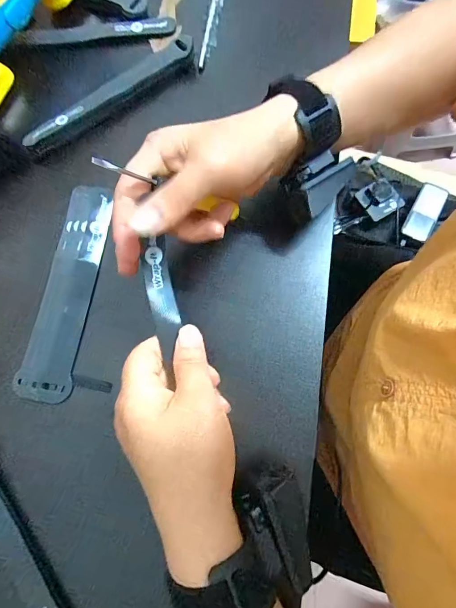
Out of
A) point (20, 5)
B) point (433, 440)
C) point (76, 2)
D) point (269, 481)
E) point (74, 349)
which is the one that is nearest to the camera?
point (433, 440)

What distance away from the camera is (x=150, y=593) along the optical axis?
0.910 ft

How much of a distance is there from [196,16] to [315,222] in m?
0.282

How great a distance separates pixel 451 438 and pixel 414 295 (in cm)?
10.0

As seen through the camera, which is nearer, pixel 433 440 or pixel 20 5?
pixel 433 440

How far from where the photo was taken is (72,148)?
35.7 cm

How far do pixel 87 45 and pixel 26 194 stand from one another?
0.186m

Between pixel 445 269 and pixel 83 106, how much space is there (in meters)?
0.357

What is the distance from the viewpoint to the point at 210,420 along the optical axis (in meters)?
0.206

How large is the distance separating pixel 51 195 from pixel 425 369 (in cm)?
37.2

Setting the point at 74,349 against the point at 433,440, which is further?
the point at 74,349

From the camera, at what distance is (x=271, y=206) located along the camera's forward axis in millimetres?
316

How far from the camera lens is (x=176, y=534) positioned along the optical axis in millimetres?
188

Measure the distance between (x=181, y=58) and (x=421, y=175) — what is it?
1.977ft

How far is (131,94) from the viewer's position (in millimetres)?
357

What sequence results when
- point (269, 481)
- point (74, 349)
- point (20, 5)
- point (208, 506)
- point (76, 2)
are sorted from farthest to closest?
point (76, 2) > point (20, 5) > point (74, 349) > point (269, 481) > point (208, 506)

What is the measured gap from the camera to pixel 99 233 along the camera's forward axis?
1.080ft

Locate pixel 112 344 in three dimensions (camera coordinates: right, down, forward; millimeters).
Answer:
(-104, 36, 315)

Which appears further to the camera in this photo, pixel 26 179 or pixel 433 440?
pixel 26 179

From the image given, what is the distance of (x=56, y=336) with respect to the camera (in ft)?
1.021

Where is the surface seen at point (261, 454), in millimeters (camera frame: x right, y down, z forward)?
(26, 115, 267)

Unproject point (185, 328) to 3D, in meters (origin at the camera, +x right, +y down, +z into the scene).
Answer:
(-0.031, 0.018, 0.255)

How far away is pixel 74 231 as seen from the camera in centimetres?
33.1
